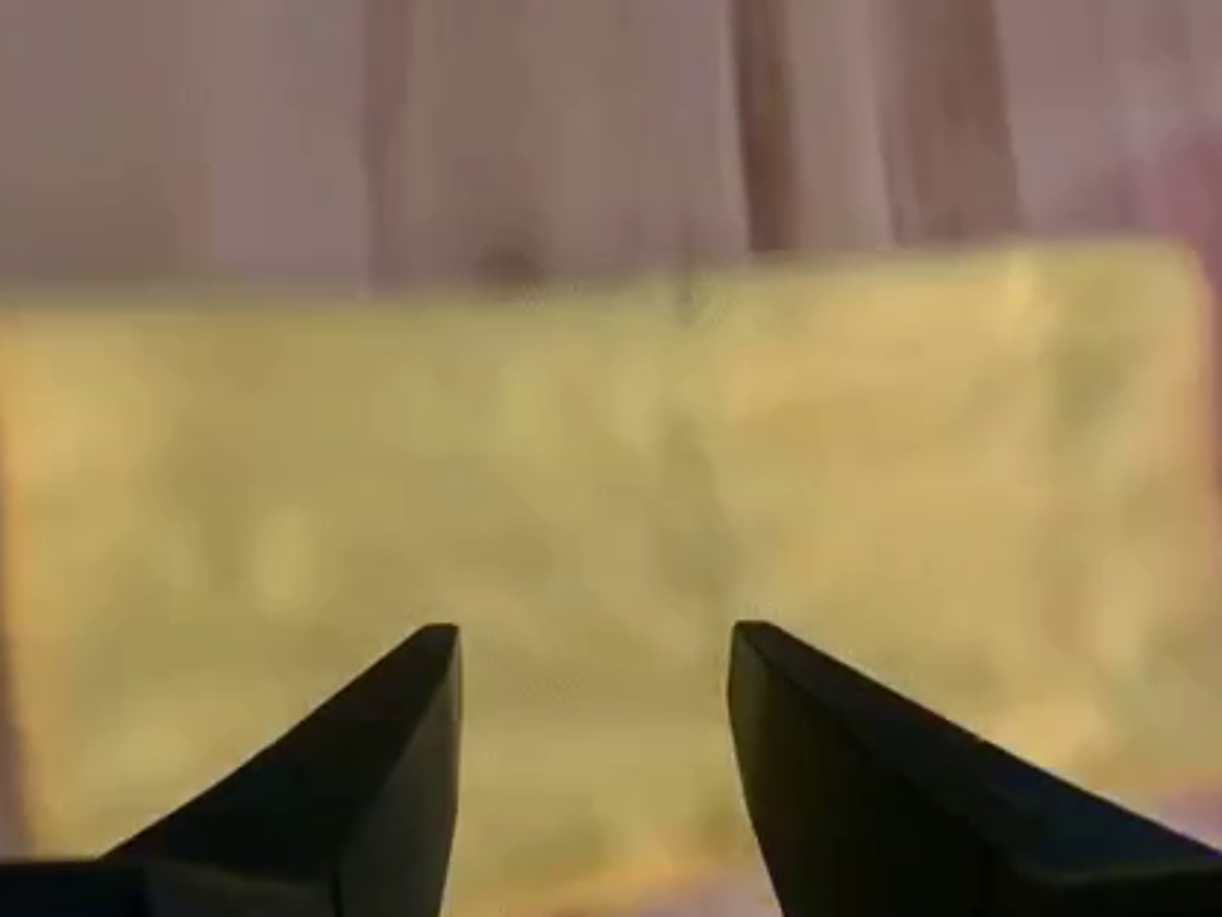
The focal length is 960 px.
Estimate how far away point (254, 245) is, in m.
0.213
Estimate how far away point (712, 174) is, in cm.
24.8
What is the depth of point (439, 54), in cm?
23.5
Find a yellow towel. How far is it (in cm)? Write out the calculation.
Pixel: (868, 451)
Edge pixels: (645, 284), (675, 882)
Apparent size = √((675 - 645)² + (882 - 284)²) = 599 px
Real size ≈ 14.0 cm
Depth = focal length × real size / apparent size = 960 × 14.0 / 599 = 22.4 cm
